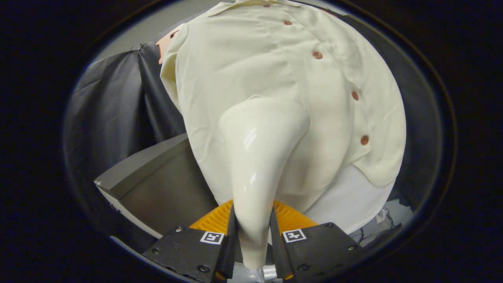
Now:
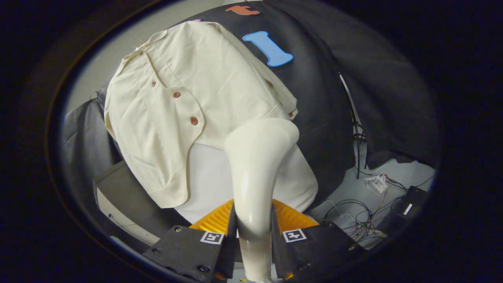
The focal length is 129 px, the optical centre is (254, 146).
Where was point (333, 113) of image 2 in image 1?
hidden
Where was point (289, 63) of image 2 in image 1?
hidden
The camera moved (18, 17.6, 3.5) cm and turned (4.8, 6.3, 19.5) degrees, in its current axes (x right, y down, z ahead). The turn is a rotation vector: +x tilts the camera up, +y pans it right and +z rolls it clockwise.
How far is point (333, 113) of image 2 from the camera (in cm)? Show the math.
In image 1: hidden, so can't triangulate
Estimated depth ≈ 54.4 cm
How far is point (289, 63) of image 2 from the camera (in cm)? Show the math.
In image 1: hidden, so can't triangulate
Estimated depth ≈ 47.7 cm
